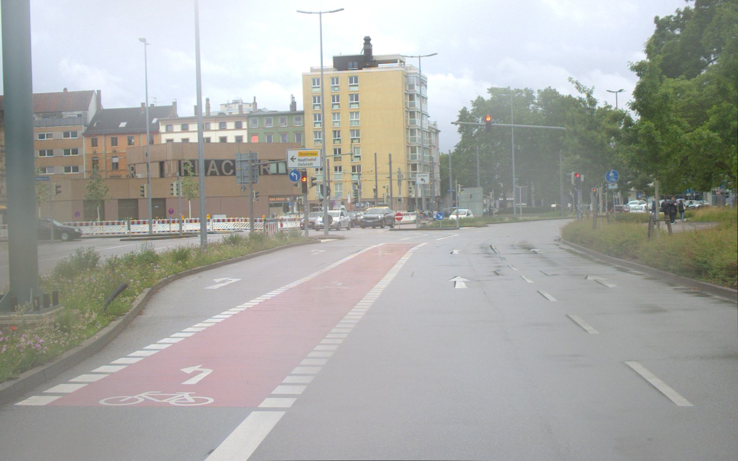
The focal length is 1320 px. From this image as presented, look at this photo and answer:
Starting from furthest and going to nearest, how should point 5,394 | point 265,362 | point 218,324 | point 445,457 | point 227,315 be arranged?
point 227,315 → point 218,324 → point 265,362 → point 5,394 → point 445,457

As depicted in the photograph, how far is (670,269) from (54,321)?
748 inches

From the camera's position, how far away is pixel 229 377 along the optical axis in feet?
39.5

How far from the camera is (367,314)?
19627 millimetres

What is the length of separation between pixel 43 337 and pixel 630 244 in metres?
27.3

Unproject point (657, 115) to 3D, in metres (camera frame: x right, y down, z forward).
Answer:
(7.88, -2.98, 35.61)

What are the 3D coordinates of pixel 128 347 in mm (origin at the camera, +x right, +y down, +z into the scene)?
(-2681, 1362, 14856)

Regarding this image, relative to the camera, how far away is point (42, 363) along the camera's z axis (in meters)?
11.8

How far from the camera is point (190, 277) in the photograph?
98.5ft

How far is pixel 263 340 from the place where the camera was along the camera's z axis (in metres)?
15.6

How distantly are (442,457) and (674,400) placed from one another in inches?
120

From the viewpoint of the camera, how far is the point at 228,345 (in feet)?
49.6

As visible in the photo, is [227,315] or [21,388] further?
[227,315]

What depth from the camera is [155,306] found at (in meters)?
20.8

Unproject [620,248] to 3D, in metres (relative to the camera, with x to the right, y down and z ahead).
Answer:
(7.81, 0.70, 40.52)

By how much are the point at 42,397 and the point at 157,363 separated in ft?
7.57

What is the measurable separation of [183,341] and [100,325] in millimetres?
1393

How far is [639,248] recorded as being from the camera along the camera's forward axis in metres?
37.6

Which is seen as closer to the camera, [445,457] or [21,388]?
[445,457]

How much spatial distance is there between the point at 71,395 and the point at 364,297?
42.1 ft

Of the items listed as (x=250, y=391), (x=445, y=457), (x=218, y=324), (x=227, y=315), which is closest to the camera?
(x=445, y=457)

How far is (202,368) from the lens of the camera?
506 inches
